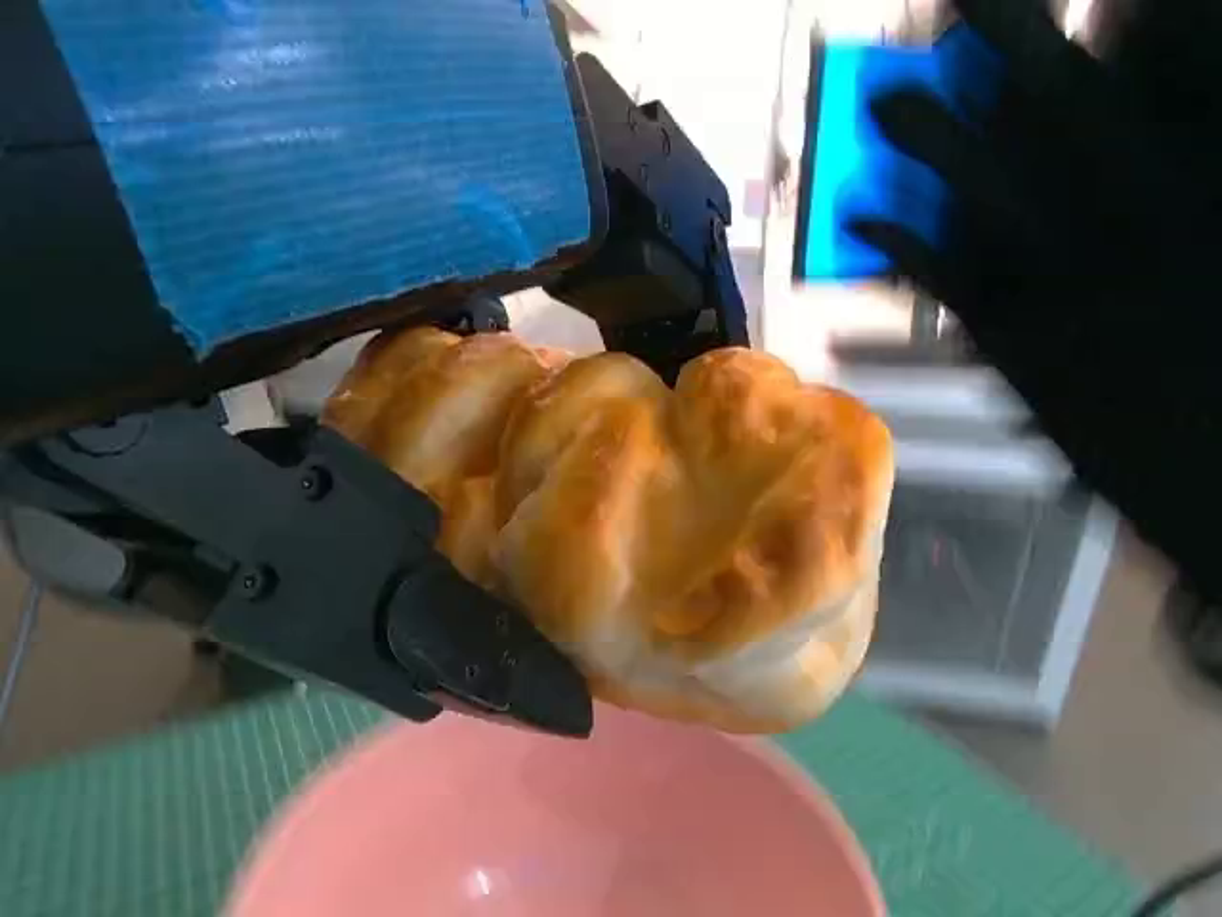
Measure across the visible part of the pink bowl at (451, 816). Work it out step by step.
Real span ≈ 19.1 cm
Edge pixels: (283, 811), (835, 811)
Apparent span = 835 − 283 = 552 px
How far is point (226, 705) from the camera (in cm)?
43.8
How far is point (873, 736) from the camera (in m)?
0.44
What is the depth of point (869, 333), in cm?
130.6
